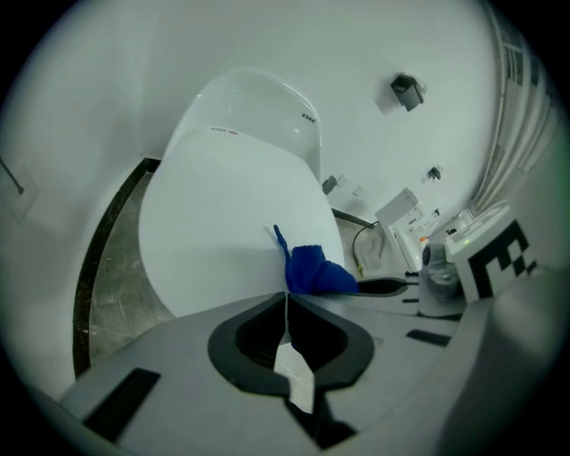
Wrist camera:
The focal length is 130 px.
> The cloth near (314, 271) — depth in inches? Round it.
About 5 inches
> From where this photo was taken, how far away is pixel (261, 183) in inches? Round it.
About 9 inches
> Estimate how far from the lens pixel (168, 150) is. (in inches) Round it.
About 7 inches
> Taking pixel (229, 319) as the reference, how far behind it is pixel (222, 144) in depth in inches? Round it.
About 7 inches
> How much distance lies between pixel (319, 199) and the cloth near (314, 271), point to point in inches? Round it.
About 9 inches
